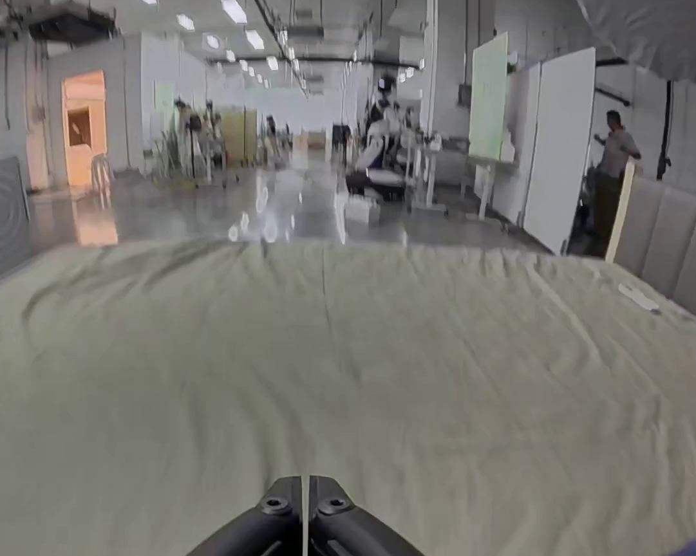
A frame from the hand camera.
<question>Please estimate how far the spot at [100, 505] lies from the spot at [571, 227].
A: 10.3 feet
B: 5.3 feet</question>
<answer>A</answer>
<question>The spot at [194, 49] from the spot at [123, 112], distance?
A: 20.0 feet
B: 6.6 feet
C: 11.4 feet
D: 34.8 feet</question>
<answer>B</answer>
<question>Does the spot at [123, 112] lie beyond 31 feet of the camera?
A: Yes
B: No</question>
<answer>B</answer>
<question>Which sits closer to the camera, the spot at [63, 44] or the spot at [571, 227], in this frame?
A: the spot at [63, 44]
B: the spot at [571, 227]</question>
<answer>B</answer>
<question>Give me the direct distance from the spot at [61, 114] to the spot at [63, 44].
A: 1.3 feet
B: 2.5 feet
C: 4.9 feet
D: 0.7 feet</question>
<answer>C</answer>
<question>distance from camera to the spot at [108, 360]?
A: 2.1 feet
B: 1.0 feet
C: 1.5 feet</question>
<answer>C</answer>
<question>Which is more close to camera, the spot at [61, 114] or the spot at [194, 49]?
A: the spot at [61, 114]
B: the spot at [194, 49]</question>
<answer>A</answer>
